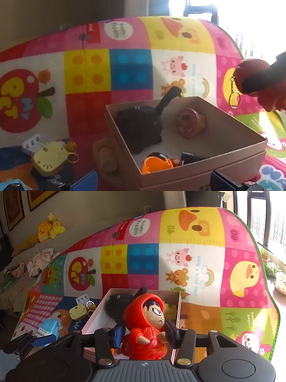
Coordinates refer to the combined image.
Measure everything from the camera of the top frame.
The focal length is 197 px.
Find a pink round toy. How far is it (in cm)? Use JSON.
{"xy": [189, 122], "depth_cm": 37.0}
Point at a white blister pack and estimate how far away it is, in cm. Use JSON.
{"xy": [34, 143], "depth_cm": 31.9}
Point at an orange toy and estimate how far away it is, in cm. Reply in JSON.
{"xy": [156, 164], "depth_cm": 25.0}
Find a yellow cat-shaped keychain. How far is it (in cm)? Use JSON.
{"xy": [52, 158], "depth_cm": 26.1}
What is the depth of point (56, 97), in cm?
36.1
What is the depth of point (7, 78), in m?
0.318
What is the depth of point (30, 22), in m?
0.876
